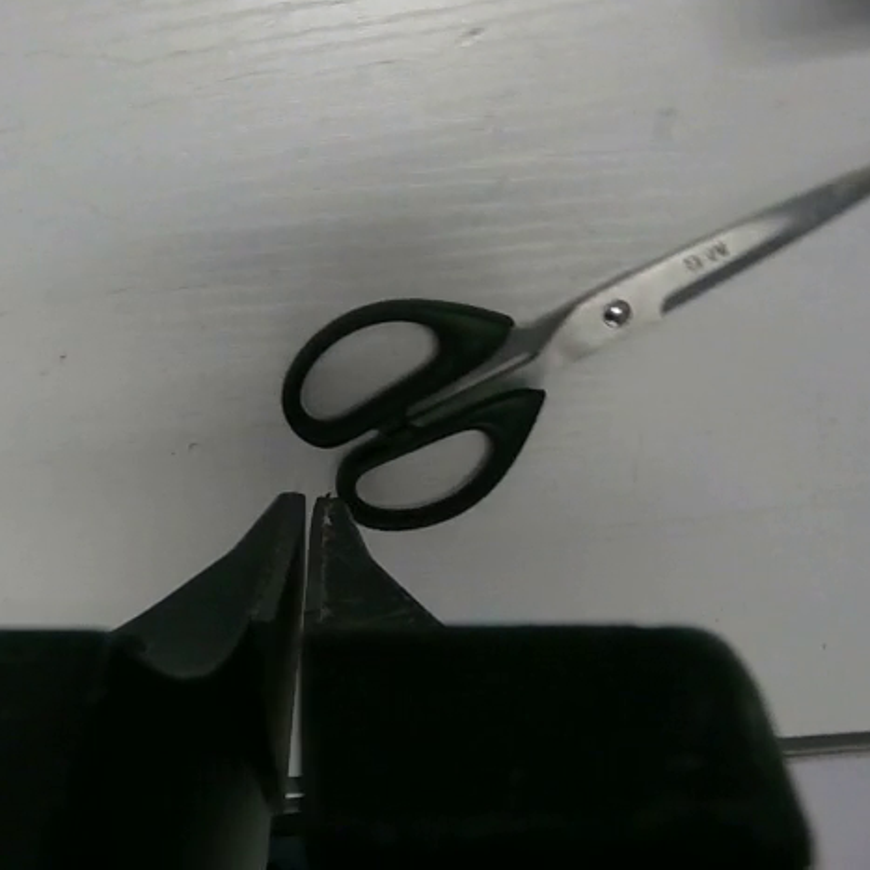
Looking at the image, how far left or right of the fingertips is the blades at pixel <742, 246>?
Right by 4.1 in
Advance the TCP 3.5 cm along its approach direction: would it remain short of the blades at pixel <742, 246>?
Yep
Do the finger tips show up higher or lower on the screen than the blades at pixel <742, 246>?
Lower
